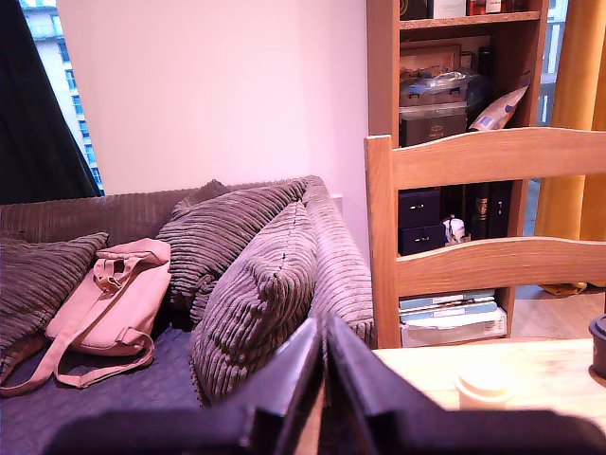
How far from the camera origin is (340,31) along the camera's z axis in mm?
1252

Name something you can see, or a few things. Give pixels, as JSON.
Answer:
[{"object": "corduroy cushions", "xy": [255, 283]}]

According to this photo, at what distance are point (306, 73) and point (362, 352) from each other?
128.6cm

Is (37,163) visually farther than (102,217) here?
Yes

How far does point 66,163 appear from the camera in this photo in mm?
1487

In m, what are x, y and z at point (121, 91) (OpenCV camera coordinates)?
(-0.542, -0.411, 1.264)

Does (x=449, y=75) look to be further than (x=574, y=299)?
No

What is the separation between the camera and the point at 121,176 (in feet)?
4.420

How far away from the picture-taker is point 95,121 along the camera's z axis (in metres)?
1.290

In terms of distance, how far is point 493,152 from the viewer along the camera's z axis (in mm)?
508

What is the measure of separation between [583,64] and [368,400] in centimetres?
155.0

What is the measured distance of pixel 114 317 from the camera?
2.511ft

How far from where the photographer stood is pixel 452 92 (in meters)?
1.160

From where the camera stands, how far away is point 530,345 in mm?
385

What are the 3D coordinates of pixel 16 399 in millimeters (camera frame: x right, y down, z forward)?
(-447, 260, 660)

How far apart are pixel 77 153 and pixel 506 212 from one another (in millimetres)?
1416

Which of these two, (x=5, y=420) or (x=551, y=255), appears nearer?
(x=551, y=255)

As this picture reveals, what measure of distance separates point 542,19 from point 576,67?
1.191 feet
